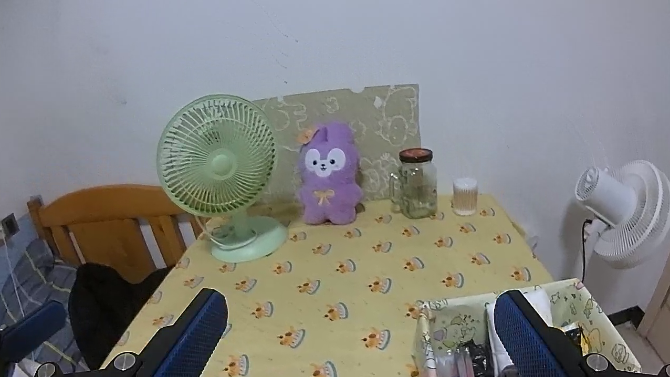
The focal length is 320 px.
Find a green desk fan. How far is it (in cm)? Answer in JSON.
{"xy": [218, 166], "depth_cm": 48.7}
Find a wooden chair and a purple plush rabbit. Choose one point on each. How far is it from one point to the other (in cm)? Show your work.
Wooden chair: pixel (111, 229), depth ≈ 83.9 cm
Purple plush rabbit: pixel (330, 177), depth ≈ 68.7 cm
Gap in the image plane ≈ 77.5 cm
Depth gap = 83.9 − 68.7 = 15.2 cm
Distance = √(gap in the image plane² + depth gap²) = √(77.5² + 15.2²) = 79.0 cm
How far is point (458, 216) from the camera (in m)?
0.690
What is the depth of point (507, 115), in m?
0.723
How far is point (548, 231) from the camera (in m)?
0.845
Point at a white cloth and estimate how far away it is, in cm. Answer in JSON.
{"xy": [541, 300], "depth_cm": 28.6}
